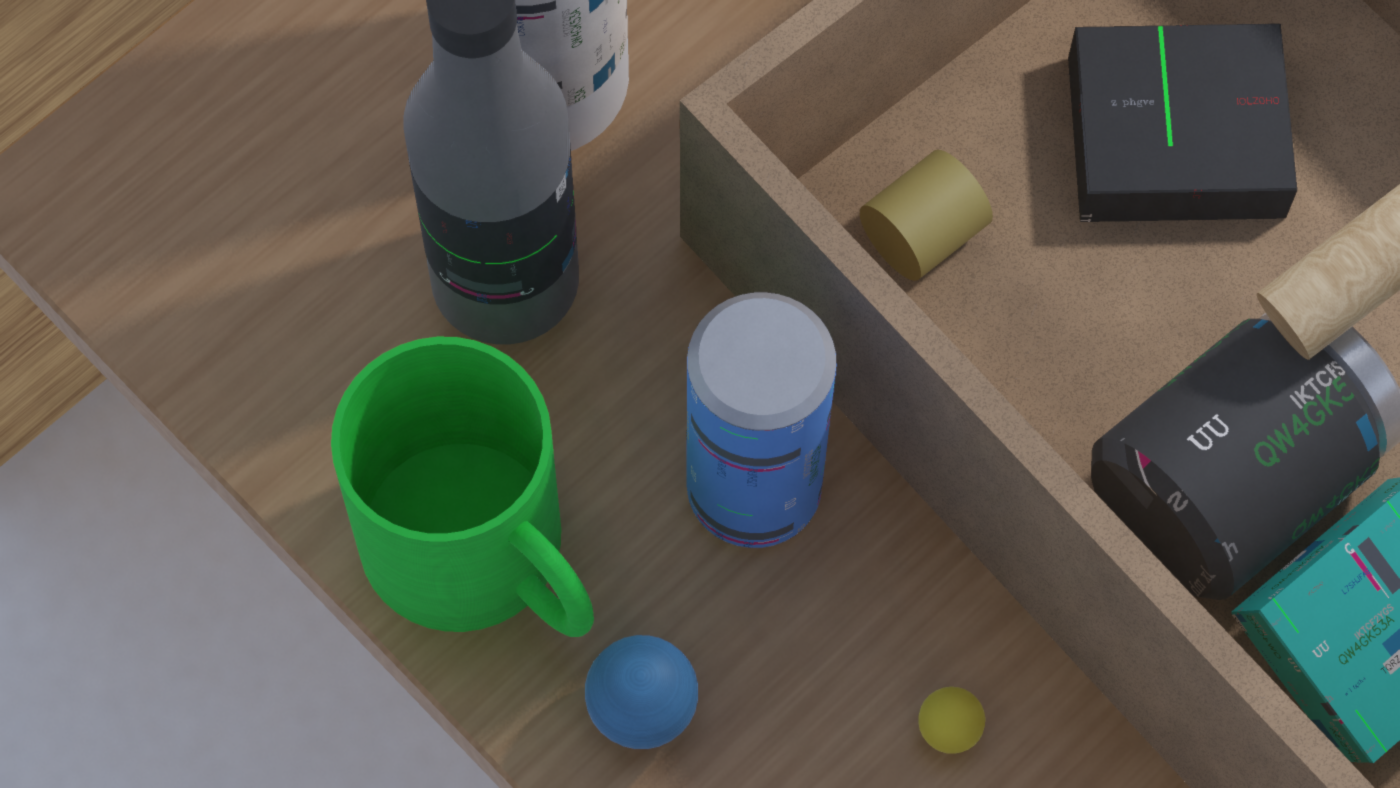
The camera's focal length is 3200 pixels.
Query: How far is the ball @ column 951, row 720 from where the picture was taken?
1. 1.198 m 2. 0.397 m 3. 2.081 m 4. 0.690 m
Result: 1.
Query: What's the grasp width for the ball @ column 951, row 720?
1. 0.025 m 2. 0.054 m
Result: 1.
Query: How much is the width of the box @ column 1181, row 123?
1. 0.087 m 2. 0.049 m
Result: 1.
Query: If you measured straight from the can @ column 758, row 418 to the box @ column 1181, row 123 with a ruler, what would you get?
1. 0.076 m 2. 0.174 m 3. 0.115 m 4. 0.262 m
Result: 4.
